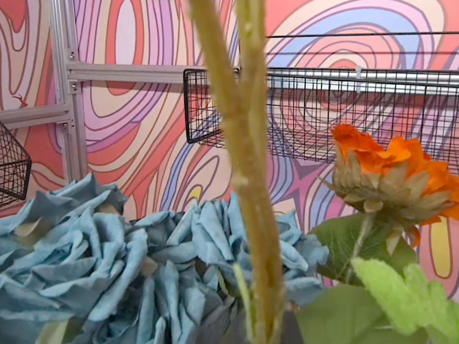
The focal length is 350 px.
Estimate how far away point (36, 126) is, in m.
0.733
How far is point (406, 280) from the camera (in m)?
0.154
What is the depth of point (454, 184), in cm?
20.5
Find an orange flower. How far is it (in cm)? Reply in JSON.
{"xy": [400, 185], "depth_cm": 20.4}
